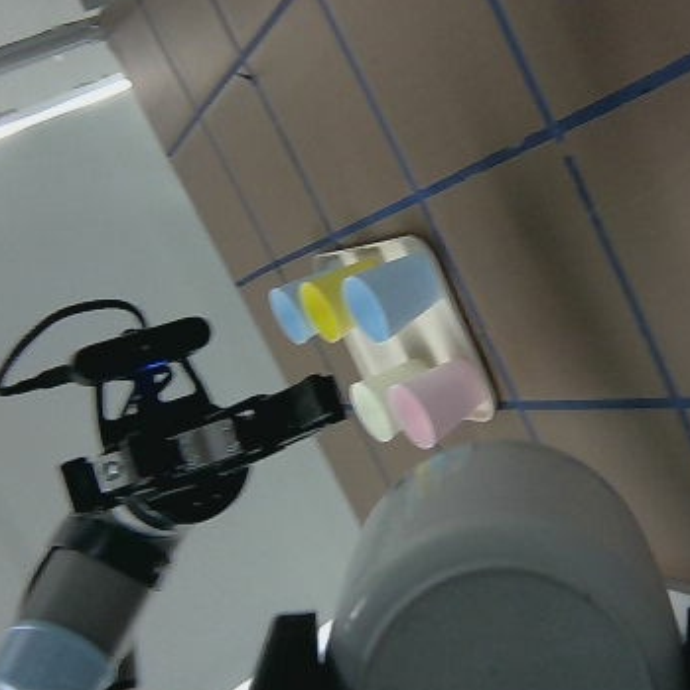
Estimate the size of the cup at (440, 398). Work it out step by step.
Actual size ≈ 10.8 cm
Edges: (398, 424), (481, 375)
Size in the image = √((481 − 398)² + (424 − 375)²) = 96 px
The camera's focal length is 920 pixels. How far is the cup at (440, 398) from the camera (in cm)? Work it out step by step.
Distance from the camera = focal length × actual size / size in the image = 920 × 10.8 / 96 = 103.5 cm
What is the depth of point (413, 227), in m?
0.96
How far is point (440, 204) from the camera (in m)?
0.89
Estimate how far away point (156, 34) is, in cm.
129.2
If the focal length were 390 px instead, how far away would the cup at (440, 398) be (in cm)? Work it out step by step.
Distance from the camera = focal length × actual size / size in the image = 390 × 10.8 / 96 = 43.9 cm
